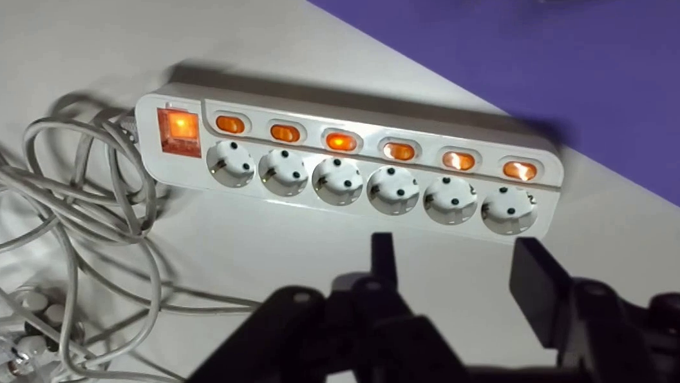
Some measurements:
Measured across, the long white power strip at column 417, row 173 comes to 77 millimeters.
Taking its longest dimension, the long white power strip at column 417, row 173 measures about 308 millimeters.
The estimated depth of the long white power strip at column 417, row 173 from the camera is 342 millimeters.
